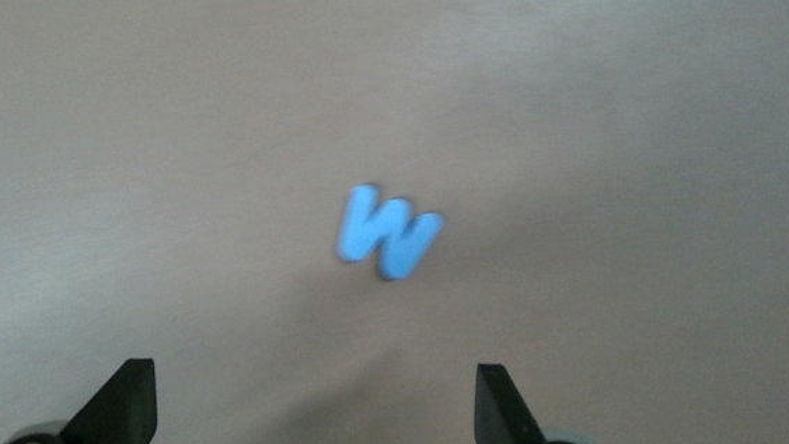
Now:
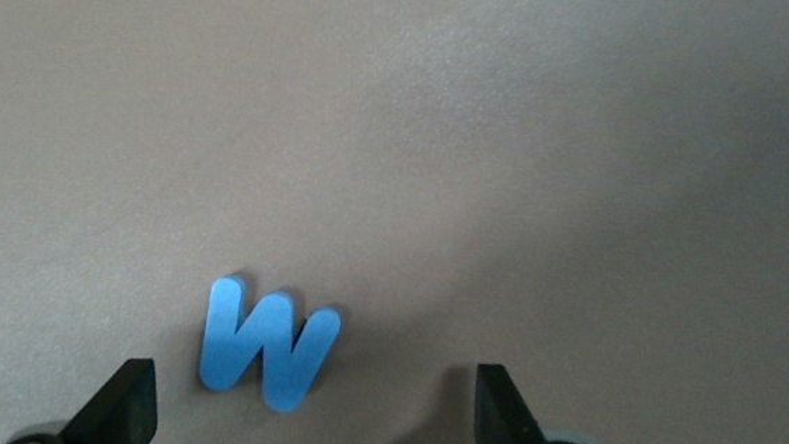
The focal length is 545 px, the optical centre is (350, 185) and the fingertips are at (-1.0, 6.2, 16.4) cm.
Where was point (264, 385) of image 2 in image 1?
[384, 259]
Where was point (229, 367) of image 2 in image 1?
[360, 245]
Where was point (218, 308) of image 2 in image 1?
[355, 205]
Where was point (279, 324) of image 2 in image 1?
[397, 219]
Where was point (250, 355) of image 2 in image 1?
[375, 238]
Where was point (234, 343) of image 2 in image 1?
[365, 229]
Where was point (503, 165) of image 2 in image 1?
[559, 126]
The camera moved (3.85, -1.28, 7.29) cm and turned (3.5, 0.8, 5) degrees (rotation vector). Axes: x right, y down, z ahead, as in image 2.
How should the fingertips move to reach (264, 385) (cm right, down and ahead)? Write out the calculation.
Match in image 1: (384, 259)
Lens distortion: small
With the camera's turn undone = (384, 259) rotated by (-3.5, -0.8, -5) degrees = (385, 290)
Shift in x = 385 - 264 = 121 px
Pixels from centre = 385 - 350 = 35 px
Depth = (focal length * move right - pixels from centre * move ahead) / shift = (545 * 3.85 - 35 * 7.29) / 121 = (2098.25 - 255.15) / 121 = 1843.1 / 121 = 15.2 cm
Right of the camera = (x - centre x) * depth / focal length = (264 - 350) * 15.2 / 545 = -2.4 cm
Down from the camera = (y - centre y) * depth / focal length = (385 - 185) * 15.2 / 545 = 5.6 cm
Offset = (right, down, depth) - fingertips = (-2.4, 5.6, 15.2) - (-1.0, 6.2, 16.4) = (-1.4, -0.6, -1.2) cm
Between the fingers? yes
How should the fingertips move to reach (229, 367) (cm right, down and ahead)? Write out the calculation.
Match in image 1: (360, 245)
Lens distortion: small
With the camera's turn undone = (360, 245) rotated by (-3.5, -0.8, -5) degrees = (359, 278)
Shift in x = 359 - 229 = 130 px
Pixels from centre = 359 - 350 = 9 px
Depth = (focal length * move right - pixels from centre * move ahead) / shift = (545 * 3.85 - 9 * 7.29) / 130 = (2098.25 - 65.61) / 130 = 2032.64 / 130 = 15.6 cm
Right of the camera = (x - centre x) * depth / focal length = (229 - 350) * 15.6 / 545 = -3.5 cm
Down from the camera = (y - centre y) * depth / focal length = (367 - 185) * 15.6 / 545 = 5.2 cm
Offset = (right, down, depth) - fingertips = (-3.5, 5.2, 15.6) - (-1.0, 6.2, 16.4) = (-2.5, -1.0, -0.8) cm
Between the fingers? maybe
